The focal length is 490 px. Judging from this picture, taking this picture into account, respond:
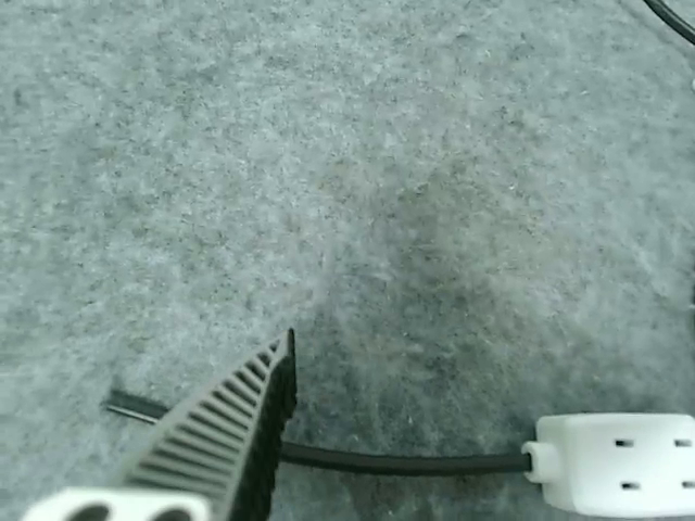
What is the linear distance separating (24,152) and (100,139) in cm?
2.3

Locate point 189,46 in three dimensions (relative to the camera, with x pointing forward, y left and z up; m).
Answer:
(0.184, 0.058, 0.081)

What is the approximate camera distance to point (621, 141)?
0.216m

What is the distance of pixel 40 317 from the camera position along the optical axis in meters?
0.145

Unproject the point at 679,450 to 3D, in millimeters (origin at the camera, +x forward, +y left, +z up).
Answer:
(152, -104, -59)

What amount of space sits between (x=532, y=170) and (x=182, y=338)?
0.488 ft

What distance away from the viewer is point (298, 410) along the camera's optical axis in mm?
151

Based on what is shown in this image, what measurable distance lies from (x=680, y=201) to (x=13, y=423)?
25.9cm

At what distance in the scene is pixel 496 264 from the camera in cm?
18.3

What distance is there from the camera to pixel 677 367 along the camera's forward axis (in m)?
0.185

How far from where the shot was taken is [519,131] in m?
0.206

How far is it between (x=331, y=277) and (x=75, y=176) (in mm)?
90

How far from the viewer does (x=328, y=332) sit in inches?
6.33

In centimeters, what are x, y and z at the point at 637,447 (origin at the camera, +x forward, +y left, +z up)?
(15.0, -8.9, -5.7)

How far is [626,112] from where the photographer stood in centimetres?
22.3

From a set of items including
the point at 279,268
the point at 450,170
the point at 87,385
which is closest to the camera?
the point at 87,385

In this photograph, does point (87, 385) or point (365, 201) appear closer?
point (87, 385)

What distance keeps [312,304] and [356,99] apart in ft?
0.280

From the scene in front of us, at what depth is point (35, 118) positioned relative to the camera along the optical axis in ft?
0.536

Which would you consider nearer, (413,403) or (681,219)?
(413,403)

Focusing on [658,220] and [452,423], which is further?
[658,220]

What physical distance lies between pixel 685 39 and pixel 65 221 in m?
0.297

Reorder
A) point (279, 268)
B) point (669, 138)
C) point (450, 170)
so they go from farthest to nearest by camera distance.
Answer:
1. point (669, 138)
2. point (450, 170)
3. point (279, 268)
